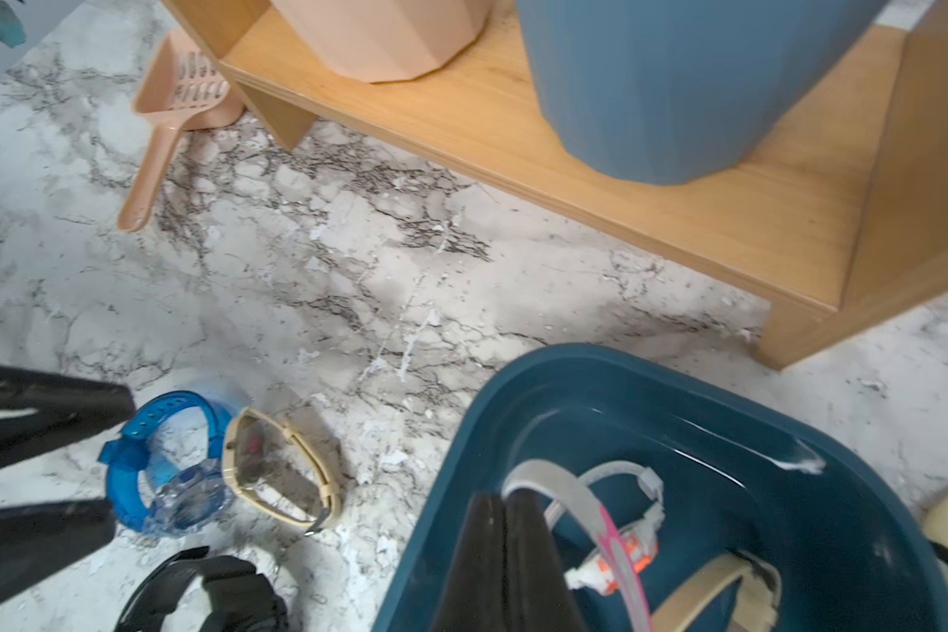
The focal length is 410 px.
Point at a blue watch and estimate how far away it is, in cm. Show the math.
Position in the image: (194, 494)
Edges: (164, 394), (166, 536)
Apparent span = sqrt((166 - 164)**2 + (536 - 394)**2) = 142 px
Physical span ~ 7.7 cm
Depth = focal length * physical span / apparent span = 410 * 7.7 / 142 = 22.2 cm
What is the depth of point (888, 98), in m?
0.183
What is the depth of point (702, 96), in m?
0.122
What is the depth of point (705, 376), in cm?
21.9
